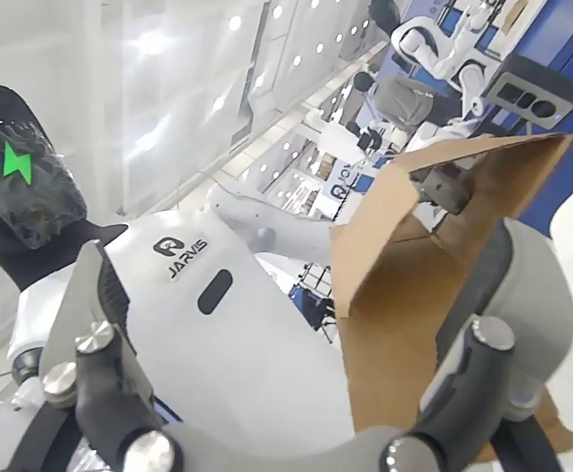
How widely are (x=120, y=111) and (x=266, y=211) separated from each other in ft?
12.737

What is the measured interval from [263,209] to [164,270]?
0.885 ft

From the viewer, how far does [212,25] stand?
13.984 ft

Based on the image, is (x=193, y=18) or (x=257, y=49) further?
(x=257, y=49)

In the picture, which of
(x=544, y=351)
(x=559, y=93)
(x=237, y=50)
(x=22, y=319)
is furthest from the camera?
(x=237, y=50)

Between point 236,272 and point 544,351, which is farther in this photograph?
point 236,272

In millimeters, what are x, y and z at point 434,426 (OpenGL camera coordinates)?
(27, -34, -66)

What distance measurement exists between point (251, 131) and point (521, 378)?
6515 millimetres

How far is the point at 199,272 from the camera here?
1.388ft

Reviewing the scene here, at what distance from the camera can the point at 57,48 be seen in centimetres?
288.8

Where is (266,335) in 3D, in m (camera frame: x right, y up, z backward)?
(-0.021, -0.121, -0.452)

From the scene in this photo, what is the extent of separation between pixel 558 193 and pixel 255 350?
98.3 cm

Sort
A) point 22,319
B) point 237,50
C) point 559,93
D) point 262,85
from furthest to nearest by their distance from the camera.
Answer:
1. point 262,85
2. point 237,50
3. point 22,319
4. point 559,93

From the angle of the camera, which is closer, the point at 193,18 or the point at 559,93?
the point at 559,93

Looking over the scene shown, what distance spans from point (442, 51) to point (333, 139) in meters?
2.694

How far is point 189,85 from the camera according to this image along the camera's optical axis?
447.1cm

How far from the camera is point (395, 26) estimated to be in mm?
2174

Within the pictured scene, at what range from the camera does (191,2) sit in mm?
3835

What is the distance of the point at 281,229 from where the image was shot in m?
0.646

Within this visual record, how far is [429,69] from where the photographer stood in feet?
6.913

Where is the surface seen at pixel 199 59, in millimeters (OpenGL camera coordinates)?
(-1075, 2274, -4377)

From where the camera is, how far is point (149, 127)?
428.9 centimetres

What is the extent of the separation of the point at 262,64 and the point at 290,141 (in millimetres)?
1447
